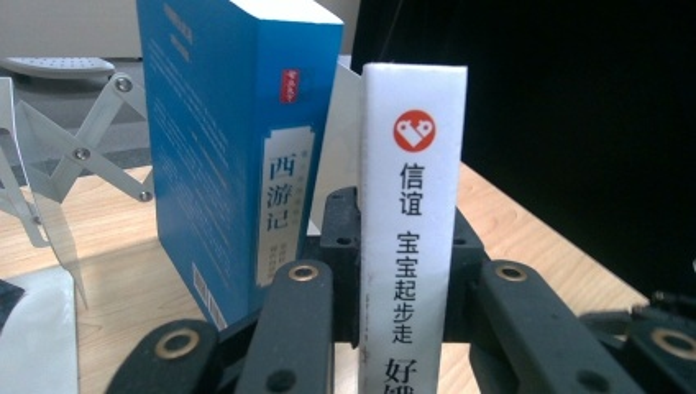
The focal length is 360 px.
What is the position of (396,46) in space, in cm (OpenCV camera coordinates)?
(18.4, -58.0, 137.1)

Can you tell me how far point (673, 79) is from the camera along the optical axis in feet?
2.417

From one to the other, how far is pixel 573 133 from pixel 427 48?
71.4 centimetres

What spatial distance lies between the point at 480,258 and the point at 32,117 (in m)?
0.273

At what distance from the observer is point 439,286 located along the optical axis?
74mm

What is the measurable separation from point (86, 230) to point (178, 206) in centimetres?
13.8

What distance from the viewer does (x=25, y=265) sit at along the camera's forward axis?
28.0 centimetres

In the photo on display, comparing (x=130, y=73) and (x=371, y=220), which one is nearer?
(x=371, y=220)

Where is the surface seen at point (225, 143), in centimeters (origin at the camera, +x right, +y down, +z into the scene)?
(-4.9, -2.1, 14.1)

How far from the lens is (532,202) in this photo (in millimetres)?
1038

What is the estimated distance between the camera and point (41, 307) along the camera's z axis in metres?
0.255

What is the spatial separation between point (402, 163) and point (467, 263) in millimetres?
29

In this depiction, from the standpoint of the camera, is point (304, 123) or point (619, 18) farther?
point (619, 18)

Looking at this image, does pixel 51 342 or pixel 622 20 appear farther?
pixel 622 20

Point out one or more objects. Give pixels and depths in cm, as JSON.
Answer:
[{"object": "grey folding rack", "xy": [74, 155], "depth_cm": 24.8}, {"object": "blue book", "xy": [222, 148], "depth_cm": 14.6}]

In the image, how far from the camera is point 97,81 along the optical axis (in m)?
1.651

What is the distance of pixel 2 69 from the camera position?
4.922 feet

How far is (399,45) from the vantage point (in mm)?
1368
